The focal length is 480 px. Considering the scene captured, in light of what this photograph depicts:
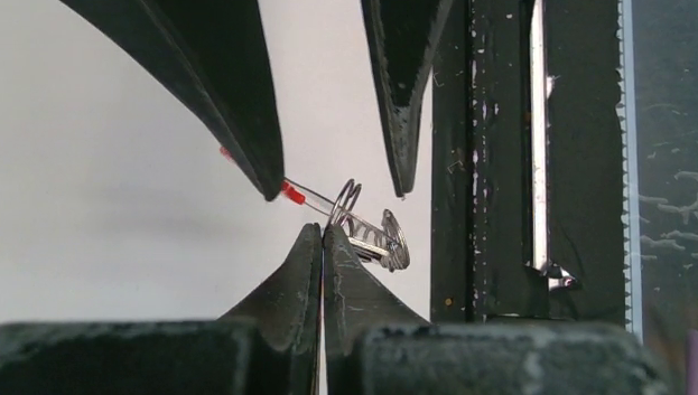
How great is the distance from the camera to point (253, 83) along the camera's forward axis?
0.122m

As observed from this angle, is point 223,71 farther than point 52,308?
No

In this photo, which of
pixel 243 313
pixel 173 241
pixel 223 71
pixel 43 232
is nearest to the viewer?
pixel 243 313

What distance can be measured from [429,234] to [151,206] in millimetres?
280

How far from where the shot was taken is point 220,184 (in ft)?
1.547

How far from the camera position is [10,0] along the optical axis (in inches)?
20.91

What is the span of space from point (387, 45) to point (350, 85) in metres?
0.366

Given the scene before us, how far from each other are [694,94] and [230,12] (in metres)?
0.414

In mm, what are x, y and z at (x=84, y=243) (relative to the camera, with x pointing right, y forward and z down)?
(-281, 499, 49)

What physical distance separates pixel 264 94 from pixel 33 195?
507 millimetres

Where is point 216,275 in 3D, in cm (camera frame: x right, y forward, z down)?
(-13.0, 46.9, 7.6)

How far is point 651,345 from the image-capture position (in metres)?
0.391

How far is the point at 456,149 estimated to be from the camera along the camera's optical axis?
434 mm

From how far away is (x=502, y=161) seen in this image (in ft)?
1.372

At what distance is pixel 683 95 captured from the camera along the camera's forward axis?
391 millimetres

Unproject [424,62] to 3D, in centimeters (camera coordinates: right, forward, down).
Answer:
(1.5, 9.7, -2.7)

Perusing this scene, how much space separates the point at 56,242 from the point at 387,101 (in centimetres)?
51.9

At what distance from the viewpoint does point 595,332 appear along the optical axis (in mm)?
35

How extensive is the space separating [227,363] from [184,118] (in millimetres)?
486

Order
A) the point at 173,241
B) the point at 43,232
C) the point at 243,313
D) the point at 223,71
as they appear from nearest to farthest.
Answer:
the point at 243,313 < the point at 223,71 < the point at 173,241 < the point at 43,232

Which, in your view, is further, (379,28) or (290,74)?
(290,74)

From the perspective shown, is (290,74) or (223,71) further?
(290,74)

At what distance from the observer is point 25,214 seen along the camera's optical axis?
1.691 feet
